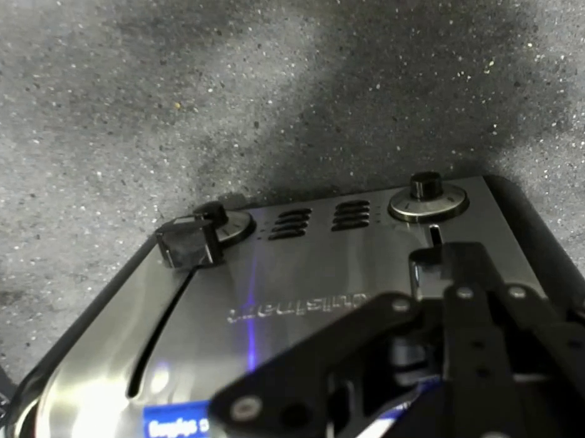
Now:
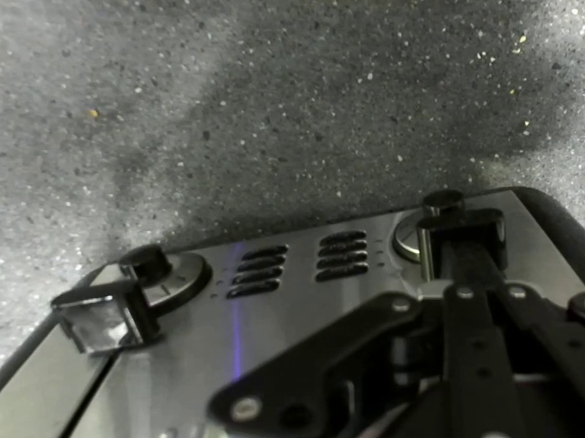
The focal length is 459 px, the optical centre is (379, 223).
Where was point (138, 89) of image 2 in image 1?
[210, 89]
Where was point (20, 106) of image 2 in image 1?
[126, 98]
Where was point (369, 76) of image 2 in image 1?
[377, 86]
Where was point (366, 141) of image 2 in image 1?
[373, 134]
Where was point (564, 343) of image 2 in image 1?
on the gripper
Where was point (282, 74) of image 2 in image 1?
[314, 83]
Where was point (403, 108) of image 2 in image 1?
[401, 111]
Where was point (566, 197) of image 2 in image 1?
[526, 184]
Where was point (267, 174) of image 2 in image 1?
[299, 156]
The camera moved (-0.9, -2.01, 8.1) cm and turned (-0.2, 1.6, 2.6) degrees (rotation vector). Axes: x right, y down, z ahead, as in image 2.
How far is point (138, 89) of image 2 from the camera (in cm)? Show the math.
In image 1: (210, 89)
Lens distortion: small
With the camera's turn undone = (210, 89) rotated by (0.2, -1.6, -2.6) degrees = (189, 94)
Parallax in x = 189 − 138 = 51 px
Pixels from centre = 189 − 379 = -190 px
Depth = (focal length × move right − pixels from centre × move ahead) ÷ parallax = (459 × (-0.9) − (-190) × 8.1) ÷ 51 = (-413.1 − (-1539)) ÷ 51 = 1125.9 ÷ 51 = 22.1 cm
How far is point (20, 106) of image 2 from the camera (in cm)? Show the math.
In image 1: (126, 98)
Lens distortion: small
With the camera's turn undone = (126, 98) rotated by (0.2, -1.6, -2.6) degrees = (103, 106)
Parallax in x = 103 − 20 = 83 px
Pixels from centre = 103 − 379 = -276 px
Depth = (focal length × move right − pixels from centre × move ahead) ÷ parallax = (459 × (-0.9) − (-276) × 8.1) ÷ 83 = (-413.1 − (-2235.6)) ÷ 83 = 1822.5 ÷ 83 = 22.0 cm
